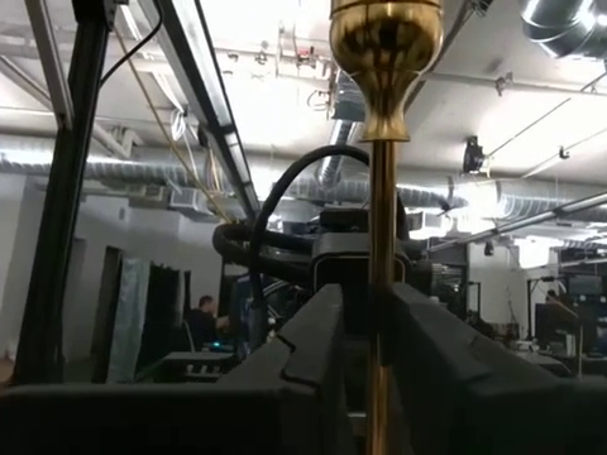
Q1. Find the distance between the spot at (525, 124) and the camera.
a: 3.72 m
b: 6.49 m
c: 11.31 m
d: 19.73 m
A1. a: 3.72 m

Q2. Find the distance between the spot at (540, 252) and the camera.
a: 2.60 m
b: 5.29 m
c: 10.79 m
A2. b: 5.29 m

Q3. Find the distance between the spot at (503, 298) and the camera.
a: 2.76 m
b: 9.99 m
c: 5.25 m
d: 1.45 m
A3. c: 5.25 m

